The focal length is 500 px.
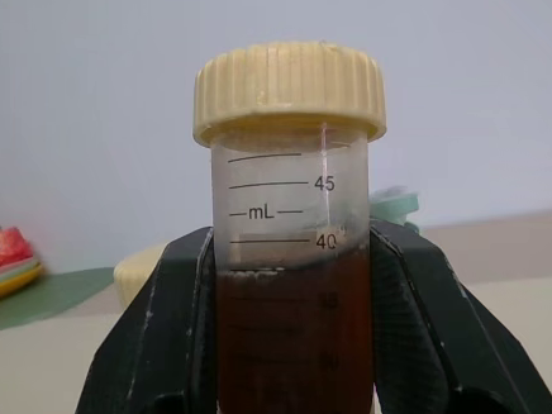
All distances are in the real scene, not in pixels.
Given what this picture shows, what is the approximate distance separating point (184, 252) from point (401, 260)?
0.034 meters

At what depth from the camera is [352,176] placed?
0.082 metres

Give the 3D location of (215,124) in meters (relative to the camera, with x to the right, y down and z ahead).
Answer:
(-0.010, -0.013, 0.079)

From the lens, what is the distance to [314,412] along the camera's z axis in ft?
0.254

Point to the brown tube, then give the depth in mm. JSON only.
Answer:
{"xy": [293, 324], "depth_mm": 77}

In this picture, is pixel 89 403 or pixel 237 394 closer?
pixel 89 403

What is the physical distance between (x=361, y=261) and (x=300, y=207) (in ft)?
0.048

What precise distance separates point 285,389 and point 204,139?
1.69 inches

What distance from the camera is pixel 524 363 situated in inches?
2.49

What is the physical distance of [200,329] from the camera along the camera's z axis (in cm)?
6.5

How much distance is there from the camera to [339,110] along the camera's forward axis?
0.252 ft

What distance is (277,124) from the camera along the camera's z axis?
77 millimetres

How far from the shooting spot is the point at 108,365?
0.202 feet

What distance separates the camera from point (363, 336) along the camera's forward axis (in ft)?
0.272

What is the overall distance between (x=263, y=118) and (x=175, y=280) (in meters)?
0.028

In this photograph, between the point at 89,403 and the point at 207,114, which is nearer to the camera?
the point at 89,403

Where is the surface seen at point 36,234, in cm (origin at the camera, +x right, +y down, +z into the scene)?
(-38.3, 4.5, 77.1)
